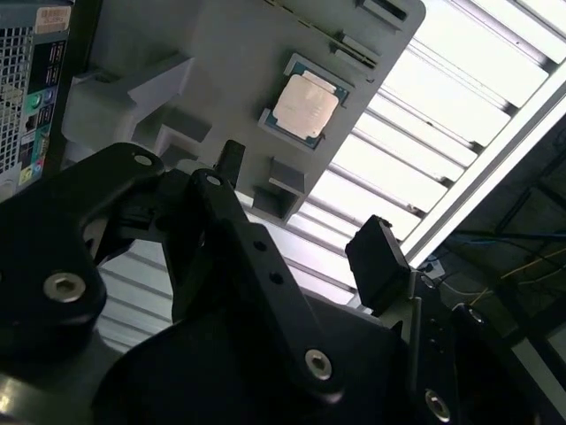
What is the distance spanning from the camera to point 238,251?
81mm

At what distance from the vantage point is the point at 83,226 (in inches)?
2.82

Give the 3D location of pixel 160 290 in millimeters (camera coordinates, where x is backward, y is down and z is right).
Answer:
(-416, 95, -145)

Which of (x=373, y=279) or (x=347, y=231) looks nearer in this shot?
(x=373, y=279)

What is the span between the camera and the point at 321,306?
0.087 meters

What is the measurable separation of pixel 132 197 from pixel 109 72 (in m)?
0.240

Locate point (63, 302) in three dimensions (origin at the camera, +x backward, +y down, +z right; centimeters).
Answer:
(-5.5, 1.5, -3.5)

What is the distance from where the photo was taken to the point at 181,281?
0.098 metres

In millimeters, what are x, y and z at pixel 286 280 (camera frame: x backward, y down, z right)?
(-79, 16, 1)

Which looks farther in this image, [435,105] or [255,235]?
[435,105]

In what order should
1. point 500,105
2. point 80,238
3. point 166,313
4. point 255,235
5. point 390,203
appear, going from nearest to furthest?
point 80,238, point 255,235, point 500,105, point 390,203, point 166,313

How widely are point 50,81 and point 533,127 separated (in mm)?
401

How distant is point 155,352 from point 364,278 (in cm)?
9.0

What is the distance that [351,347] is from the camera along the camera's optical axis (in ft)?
0.260

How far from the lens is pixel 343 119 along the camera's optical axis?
0.296m

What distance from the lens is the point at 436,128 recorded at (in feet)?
1.008

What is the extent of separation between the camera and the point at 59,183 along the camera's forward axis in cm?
7.8

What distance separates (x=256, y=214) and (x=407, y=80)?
0.603 ft

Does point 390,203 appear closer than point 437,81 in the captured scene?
No

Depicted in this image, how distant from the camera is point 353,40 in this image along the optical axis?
246 millimetres

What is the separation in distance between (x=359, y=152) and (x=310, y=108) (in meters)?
0.069

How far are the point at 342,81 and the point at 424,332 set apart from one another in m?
0.226

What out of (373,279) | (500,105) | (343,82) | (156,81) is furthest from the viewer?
(500,105)
